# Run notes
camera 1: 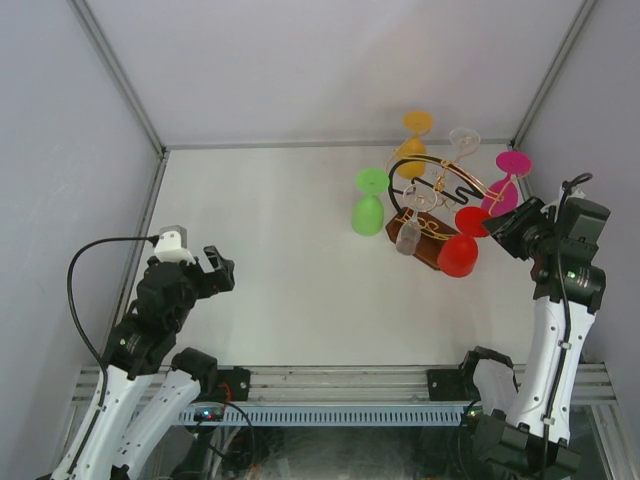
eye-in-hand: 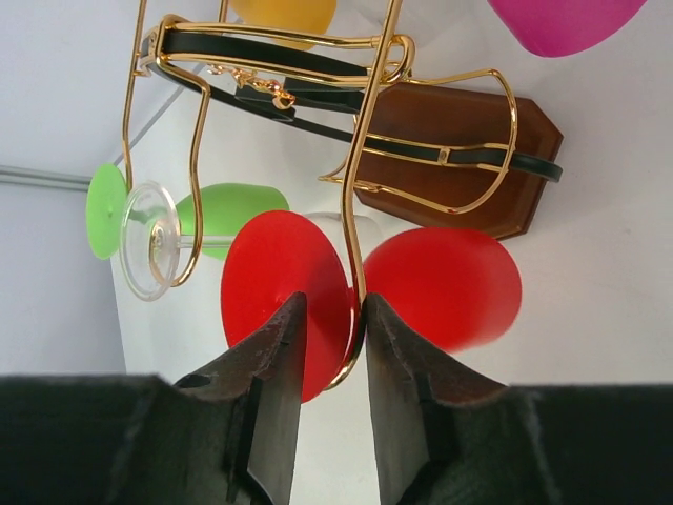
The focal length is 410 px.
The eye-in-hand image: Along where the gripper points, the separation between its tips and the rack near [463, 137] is 251 millimetres.
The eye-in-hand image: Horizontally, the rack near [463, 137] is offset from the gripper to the right.
